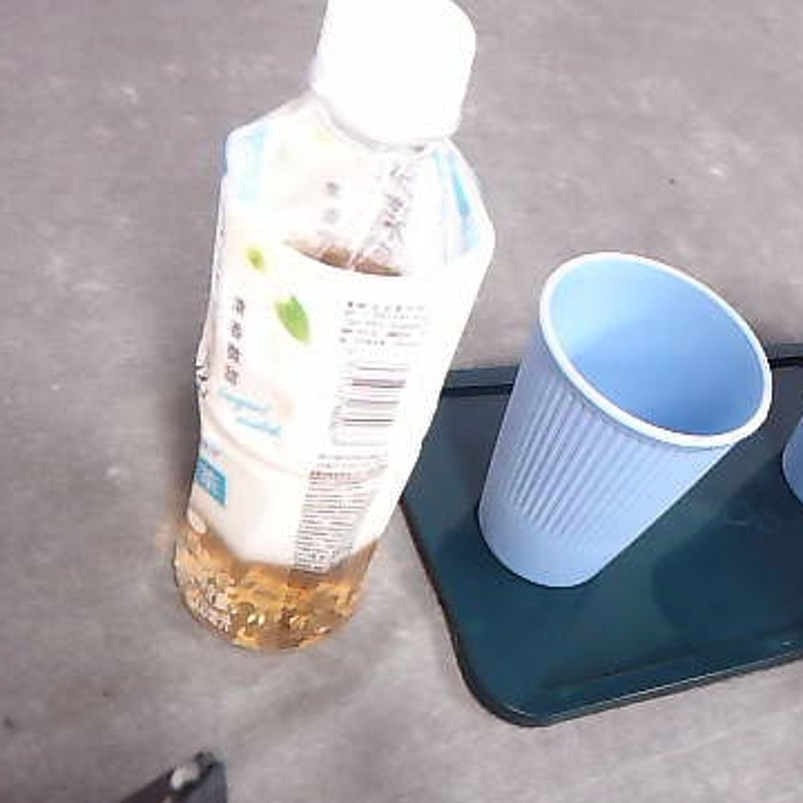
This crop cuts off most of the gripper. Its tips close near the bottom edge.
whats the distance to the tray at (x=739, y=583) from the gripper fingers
31.3 centimeters.

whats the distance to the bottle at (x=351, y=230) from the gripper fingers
14.0 centimeters.

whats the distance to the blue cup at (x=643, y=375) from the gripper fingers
27.3 centimeters.

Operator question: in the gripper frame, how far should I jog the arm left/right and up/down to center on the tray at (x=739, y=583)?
Right: 8.7 centimeters; down: 9.6 centimeters.

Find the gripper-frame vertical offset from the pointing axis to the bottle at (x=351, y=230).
Up: 5.6 centimeters.

